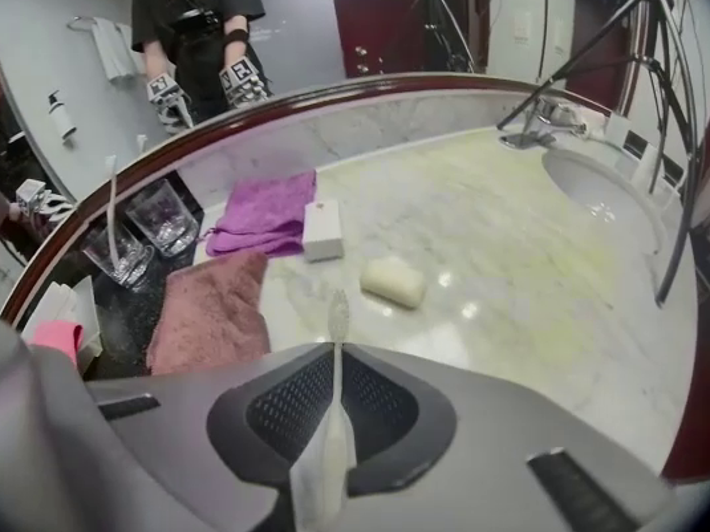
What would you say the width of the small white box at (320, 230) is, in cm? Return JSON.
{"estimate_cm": 3.9}
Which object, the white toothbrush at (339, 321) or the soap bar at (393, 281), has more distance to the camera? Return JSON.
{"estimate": "soap bar"}
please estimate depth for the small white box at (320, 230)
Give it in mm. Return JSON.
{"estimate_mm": 201}
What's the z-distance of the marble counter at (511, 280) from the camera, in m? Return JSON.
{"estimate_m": 0.157}
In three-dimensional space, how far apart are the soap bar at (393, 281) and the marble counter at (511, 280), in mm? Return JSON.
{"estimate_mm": 122}
